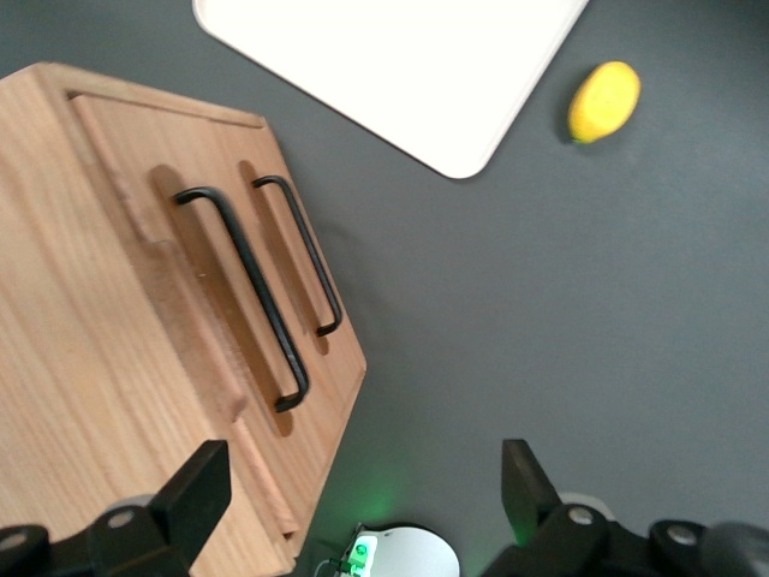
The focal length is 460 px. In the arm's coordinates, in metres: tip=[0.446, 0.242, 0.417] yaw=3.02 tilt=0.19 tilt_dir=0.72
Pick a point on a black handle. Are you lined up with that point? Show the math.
Black handle: pixel (284, 403)
Where the gripper would land: (427, 239)
Offset right in the image: about -0.090 m
Offset up in the image: about -0.074 m
Image right, in the arm's axes = (cos(yaw), sin(yaw)) = (cos(3.02), sin(3.02)) = (-0.993, 0.121)
Image up, in the arm's axes = (-sin(yaw), cos(yaw)) = (-0.121, -0.993)
Move = offset right * image right + offset up * image up = -0.090 * (-0.993, 0.121) + (-0.074) * (-0.121, -0.993) = (0.098, 0.063) m
Goal = tip + move = (0.446, 0.242) + (0.098, 0.063) = (0.544, 0.305) m
Length of the move = sqrt(0.098^2 + 0.063^2) = 0.117 m
Lined up (within 0.02 m)? 0.117 >= 0.02, so no
